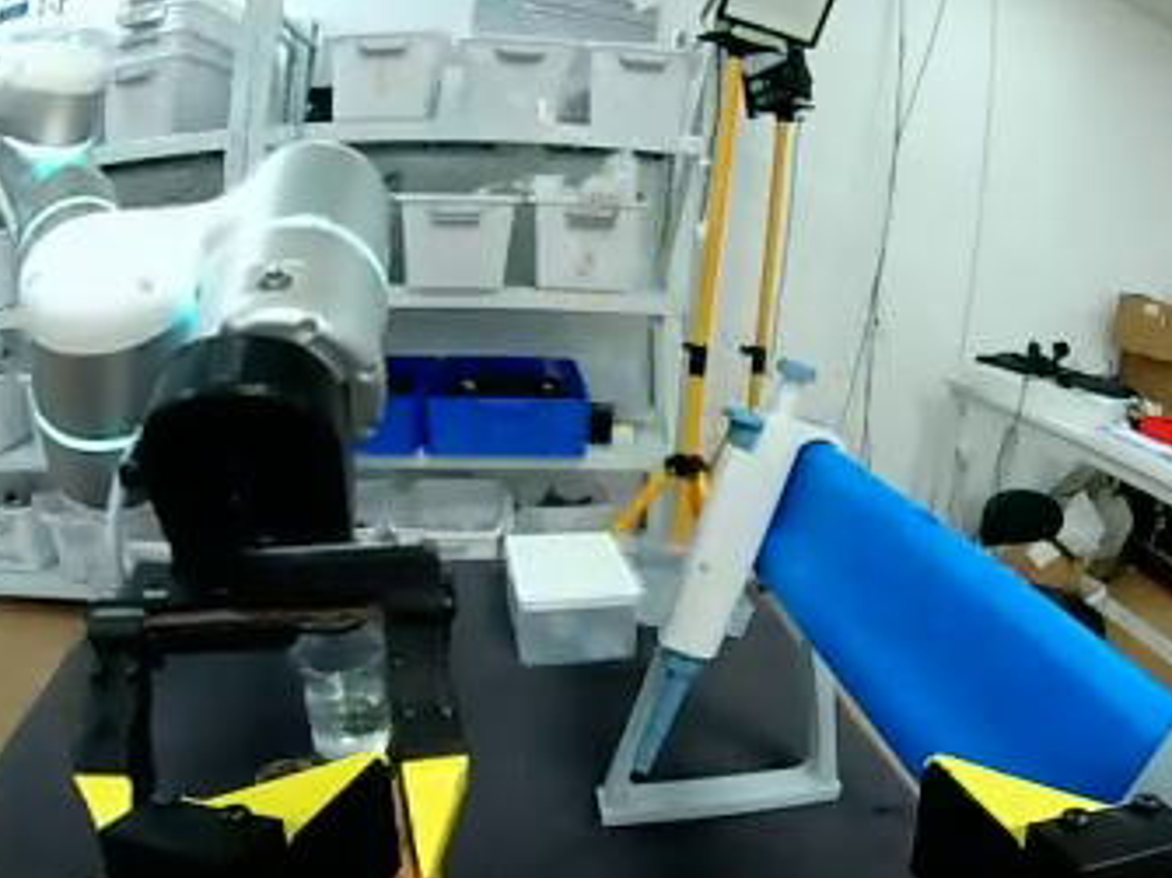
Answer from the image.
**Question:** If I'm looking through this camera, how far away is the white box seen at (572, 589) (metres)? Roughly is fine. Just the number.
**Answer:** 0.61

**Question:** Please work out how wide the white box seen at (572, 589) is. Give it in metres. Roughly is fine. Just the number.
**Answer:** 0.10

